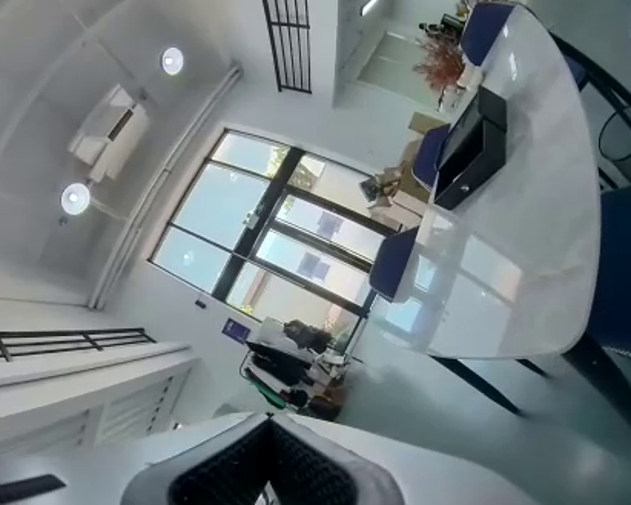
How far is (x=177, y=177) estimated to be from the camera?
415.7 centimetres

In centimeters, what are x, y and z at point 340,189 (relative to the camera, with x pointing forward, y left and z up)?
(459.0, -48.2, 121.2)

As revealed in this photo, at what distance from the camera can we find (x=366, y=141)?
4.494 m

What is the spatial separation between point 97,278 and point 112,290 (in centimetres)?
40.3

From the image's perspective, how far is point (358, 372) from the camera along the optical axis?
3.106m

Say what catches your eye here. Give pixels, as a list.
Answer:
- box (470, 151)

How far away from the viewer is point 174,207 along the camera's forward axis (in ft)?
14.074

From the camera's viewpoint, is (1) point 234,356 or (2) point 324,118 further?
(2) point 324,118

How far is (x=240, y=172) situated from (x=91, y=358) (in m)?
4.167

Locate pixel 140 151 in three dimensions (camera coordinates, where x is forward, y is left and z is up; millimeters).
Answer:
(3878, 3400, 2251)

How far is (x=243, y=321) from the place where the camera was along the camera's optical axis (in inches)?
142.66

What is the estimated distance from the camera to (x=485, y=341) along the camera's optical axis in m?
0.276

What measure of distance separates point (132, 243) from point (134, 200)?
849mm

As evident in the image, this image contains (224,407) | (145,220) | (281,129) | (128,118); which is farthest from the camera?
(281,129)

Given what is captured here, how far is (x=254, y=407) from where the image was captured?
3.221 metres

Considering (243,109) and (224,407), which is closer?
(224,407)

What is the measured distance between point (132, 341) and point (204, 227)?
2.524m

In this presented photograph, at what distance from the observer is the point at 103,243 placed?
137.56 inches
